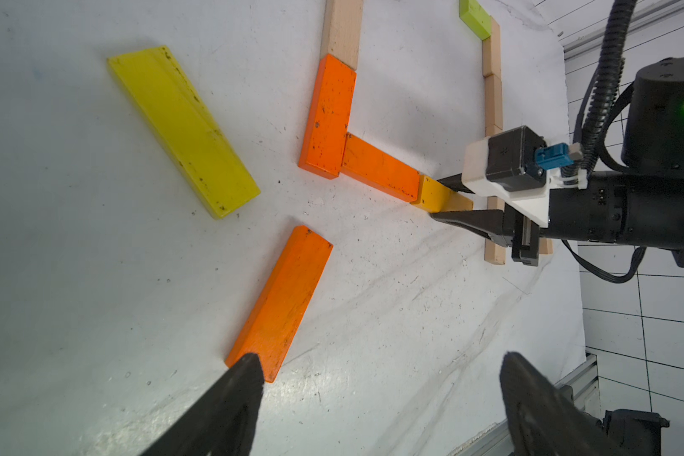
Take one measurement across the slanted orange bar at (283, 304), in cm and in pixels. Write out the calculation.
True size ~ 3.0 cm
Endpoints: (261, 293), (303, 315)
Size in the image = sqrt((303 - 261)**2 + (315 - 293)**2) = 47 px
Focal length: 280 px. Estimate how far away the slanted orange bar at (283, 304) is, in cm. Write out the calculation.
Depth = focal length * true size / size in the image = 280 * 3.0 / 47 = 17.9 cm
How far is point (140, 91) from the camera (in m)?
0.141
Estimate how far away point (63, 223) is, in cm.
12.9
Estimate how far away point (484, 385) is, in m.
0.348
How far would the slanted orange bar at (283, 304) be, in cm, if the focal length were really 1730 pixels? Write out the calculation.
Depth = focal length * true size / size in the image = 1730 * 3.0 / 47 = 110.4 cm
